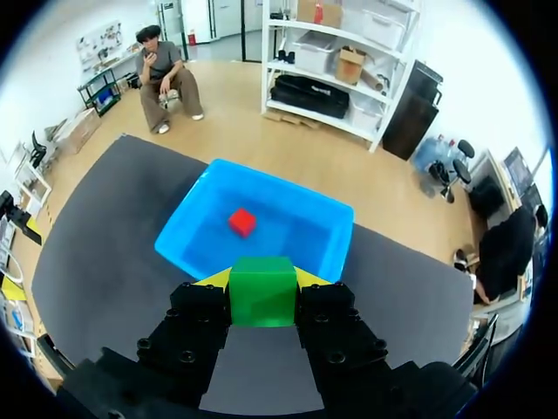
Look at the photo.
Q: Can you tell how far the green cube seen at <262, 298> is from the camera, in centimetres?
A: roughly 9.0 centimetres
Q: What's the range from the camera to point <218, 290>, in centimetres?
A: roughly 8.1 centimetres
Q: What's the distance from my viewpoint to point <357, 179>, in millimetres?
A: roughly 1314 millimetres
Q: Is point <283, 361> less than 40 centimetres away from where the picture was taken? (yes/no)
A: yes
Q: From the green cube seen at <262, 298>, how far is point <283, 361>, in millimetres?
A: roughly 207 millimetres
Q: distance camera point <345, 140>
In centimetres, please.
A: roughly 154.4 centimetres
